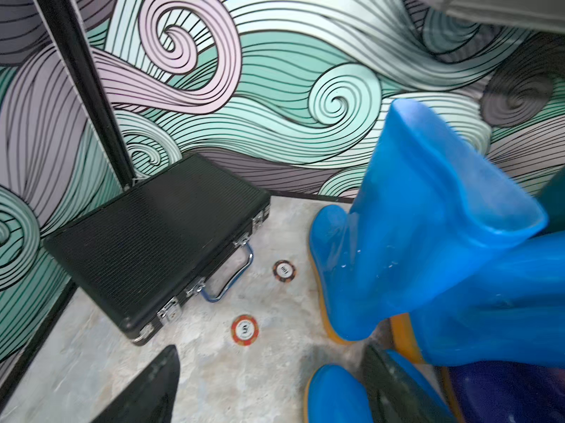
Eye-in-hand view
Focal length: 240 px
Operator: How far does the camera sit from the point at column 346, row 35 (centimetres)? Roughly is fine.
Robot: ~38cm
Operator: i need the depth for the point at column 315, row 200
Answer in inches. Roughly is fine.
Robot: ~21in
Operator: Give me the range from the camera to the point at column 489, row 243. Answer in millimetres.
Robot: ~148mm
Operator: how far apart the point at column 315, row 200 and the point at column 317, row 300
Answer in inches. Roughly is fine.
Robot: ~9in
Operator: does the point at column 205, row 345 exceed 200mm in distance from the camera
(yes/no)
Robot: yes
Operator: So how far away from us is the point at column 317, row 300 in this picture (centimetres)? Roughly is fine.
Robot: ~38cm
